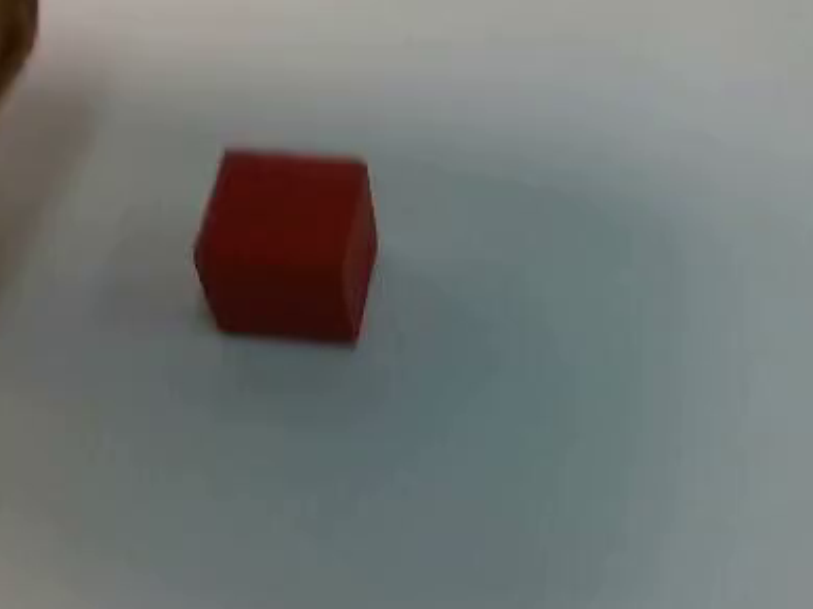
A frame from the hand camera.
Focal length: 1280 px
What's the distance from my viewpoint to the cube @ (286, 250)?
It's about 409 mm away.
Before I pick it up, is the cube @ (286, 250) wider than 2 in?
yes
